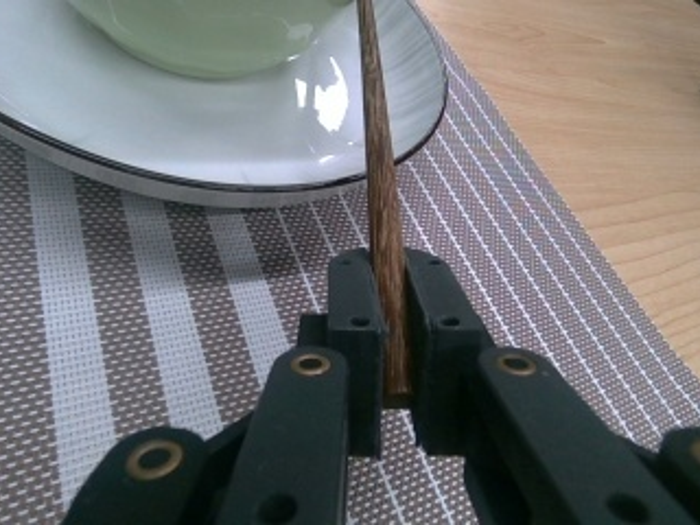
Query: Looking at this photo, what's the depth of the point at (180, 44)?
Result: Around 0.139 metres.
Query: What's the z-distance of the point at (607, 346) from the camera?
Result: Estimated at 0.177 metres.
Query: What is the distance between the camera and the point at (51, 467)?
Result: Looks like 0.094 metres.
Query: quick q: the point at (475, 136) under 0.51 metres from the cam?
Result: Yep
